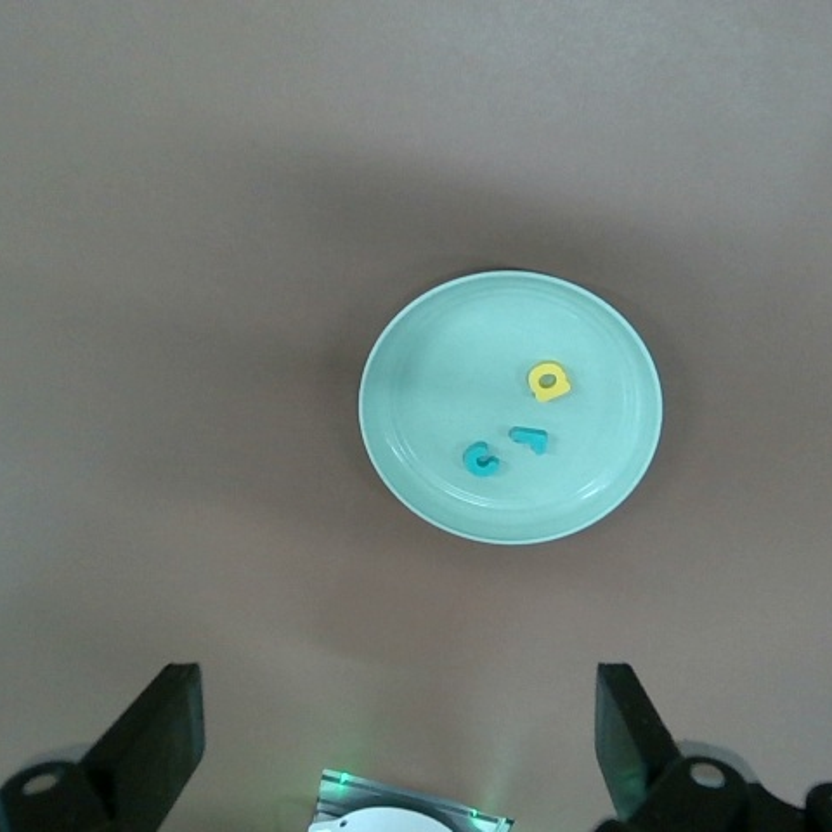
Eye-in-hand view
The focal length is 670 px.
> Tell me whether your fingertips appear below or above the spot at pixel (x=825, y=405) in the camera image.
Below.
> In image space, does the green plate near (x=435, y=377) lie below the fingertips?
No.
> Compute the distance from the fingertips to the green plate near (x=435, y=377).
About 307mm.
